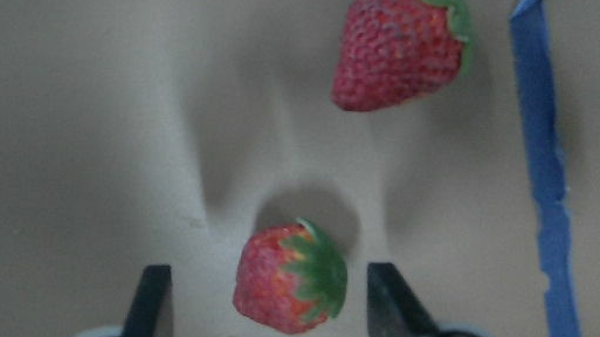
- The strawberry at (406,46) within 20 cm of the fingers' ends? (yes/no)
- Yes.
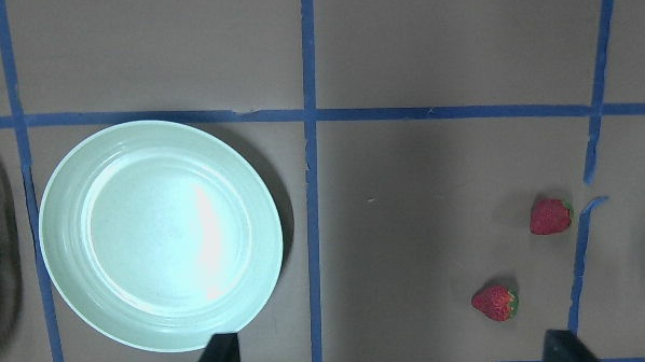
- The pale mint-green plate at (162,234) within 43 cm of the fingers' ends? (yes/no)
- Yes.
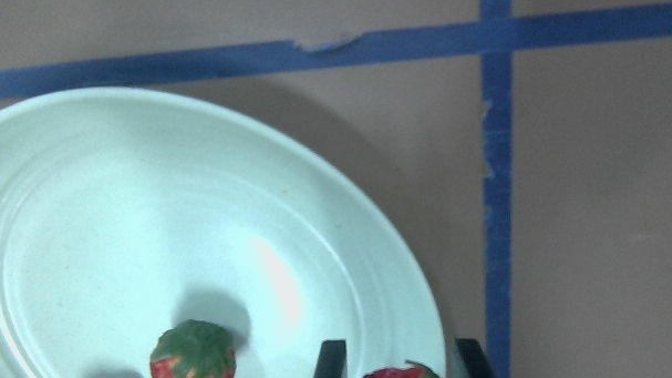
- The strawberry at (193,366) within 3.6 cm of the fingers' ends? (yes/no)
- No.
